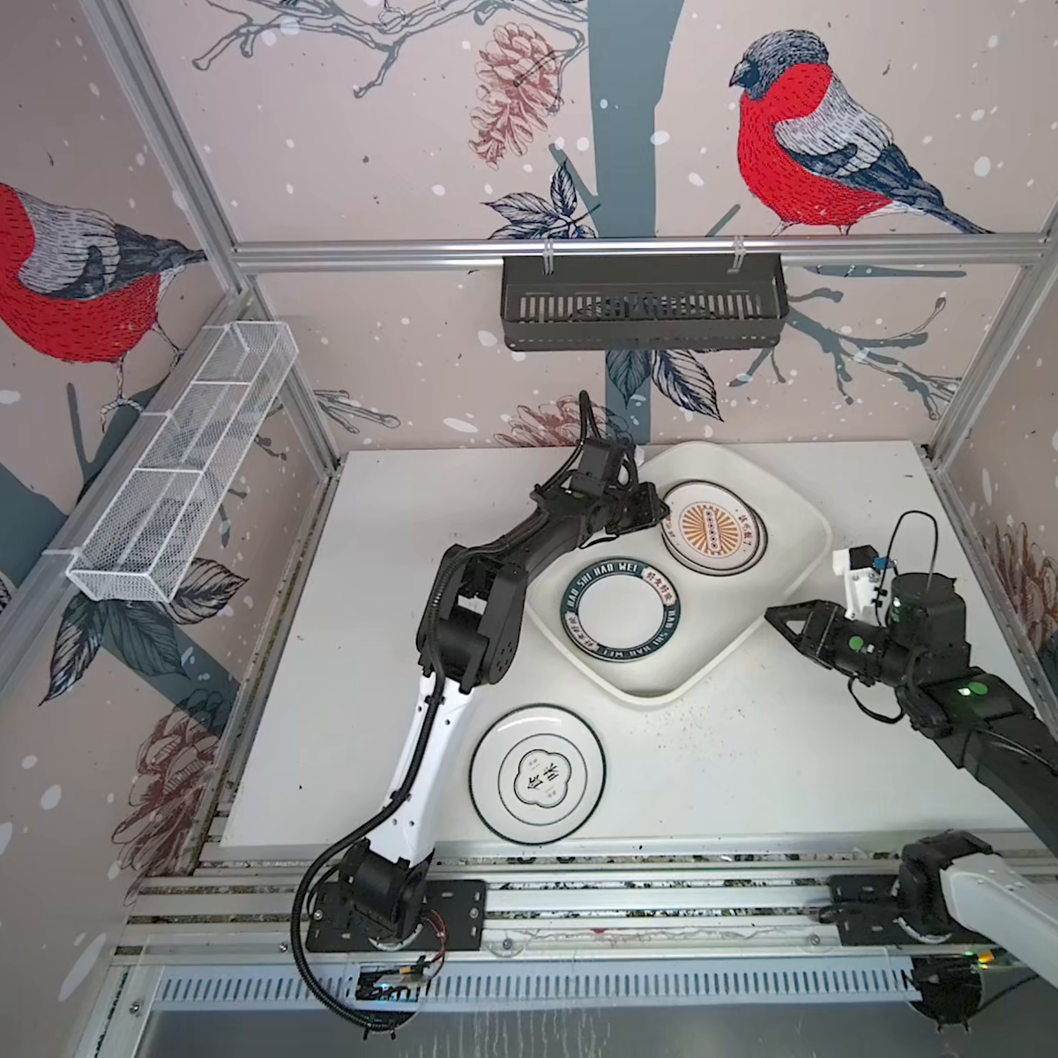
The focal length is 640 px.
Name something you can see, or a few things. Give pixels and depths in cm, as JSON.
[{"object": "black rim flower plate front", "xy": [538, 775], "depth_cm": 84.9}]
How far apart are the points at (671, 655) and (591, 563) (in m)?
0.196
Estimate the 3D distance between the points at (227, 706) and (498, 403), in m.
0.661
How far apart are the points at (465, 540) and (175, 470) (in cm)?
44.6
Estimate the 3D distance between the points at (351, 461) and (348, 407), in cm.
11.4
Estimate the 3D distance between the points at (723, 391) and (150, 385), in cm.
88.1
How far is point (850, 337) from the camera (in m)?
1.094
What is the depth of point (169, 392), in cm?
81.7
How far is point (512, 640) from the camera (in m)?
0.680
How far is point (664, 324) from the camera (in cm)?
106.7
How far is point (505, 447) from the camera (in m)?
1.270
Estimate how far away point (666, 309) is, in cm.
107.0
